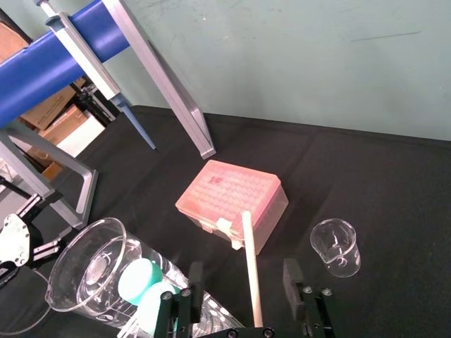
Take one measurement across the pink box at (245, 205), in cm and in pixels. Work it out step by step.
Actual size ≈ 12.1 cm
Endpoints: (197, 176), (275, 224)
Size in the image = sqrt((275 - 197)^2 + (224 - 176)^2) = 92 px
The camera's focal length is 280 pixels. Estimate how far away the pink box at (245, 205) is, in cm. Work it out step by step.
Distance from the camera = focal length * actual size / size in the image = 280 * 12.1 / 92 = 36.8 cm
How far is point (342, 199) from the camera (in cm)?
32.2
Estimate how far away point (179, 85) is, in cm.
53.0
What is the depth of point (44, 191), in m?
0.471
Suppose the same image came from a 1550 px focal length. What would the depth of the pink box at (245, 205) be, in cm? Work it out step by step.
Distance from the camera = focal length * actual size / size in the image = 1550 * 12.1 / 92 = 203.9 cm
